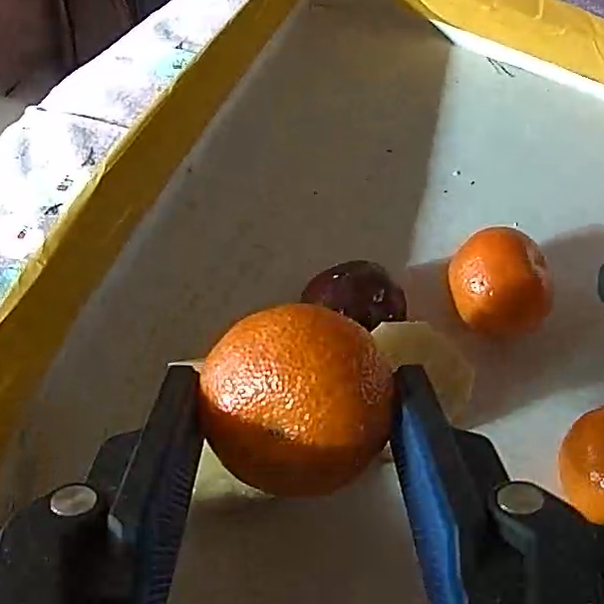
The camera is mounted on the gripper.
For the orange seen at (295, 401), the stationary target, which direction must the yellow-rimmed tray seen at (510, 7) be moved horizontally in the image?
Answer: left
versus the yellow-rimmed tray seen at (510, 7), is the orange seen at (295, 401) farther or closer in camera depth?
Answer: closer
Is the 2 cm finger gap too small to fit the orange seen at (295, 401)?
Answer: yes
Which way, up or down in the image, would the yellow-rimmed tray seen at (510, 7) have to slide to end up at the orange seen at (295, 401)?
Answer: down
